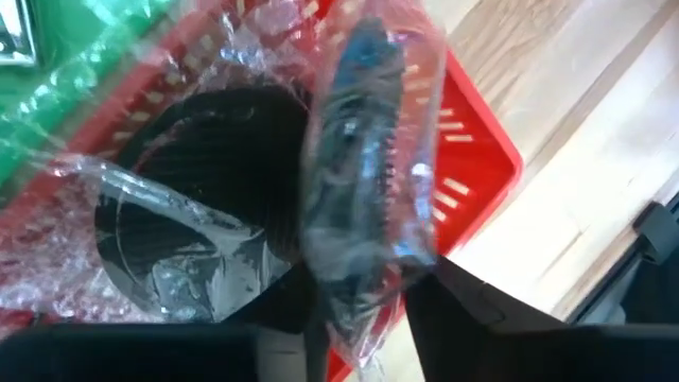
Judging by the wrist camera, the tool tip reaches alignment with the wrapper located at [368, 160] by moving up.
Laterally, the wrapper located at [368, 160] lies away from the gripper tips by 4 millimeters left.
